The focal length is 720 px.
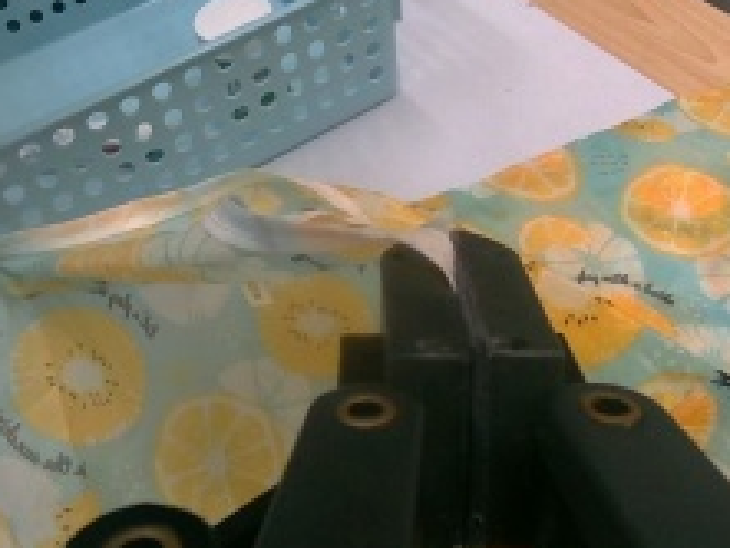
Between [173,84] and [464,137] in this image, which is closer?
[173,84]

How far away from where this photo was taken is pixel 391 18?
0.345 m

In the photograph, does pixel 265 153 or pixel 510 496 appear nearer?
pixel 510 496

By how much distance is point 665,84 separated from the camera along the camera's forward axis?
0.395 metres

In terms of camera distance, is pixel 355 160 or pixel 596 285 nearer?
pixel 596 285

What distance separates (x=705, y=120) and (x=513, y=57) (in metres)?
0.109

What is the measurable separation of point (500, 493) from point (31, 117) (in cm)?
41.3

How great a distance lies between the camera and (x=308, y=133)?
1.220 feet

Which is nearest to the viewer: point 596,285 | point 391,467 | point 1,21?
point 391,467

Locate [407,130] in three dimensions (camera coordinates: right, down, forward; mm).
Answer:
(23, -75, 372)

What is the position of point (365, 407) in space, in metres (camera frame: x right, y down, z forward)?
(0.000, 0.014, 0.074)

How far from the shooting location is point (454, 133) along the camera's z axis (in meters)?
0.367

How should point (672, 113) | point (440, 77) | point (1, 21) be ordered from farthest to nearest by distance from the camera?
point (1, 21)
point (440, 77)
point (672, 113)

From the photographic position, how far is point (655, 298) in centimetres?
29.0

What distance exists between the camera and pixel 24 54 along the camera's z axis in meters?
0.455

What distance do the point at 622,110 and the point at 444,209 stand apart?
11.5 cm

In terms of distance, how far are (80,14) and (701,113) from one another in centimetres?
37.7

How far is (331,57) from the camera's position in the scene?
34.3 centimetres

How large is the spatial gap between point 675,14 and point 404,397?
17.35 inches

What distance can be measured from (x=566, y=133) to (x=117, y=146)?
215mm

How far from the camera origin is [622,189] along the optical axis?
324 millimetres

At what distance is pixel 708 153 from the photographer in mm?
329

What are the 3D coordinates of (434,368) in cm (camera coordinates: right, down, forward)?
(0.8, 1.0, 8.1)
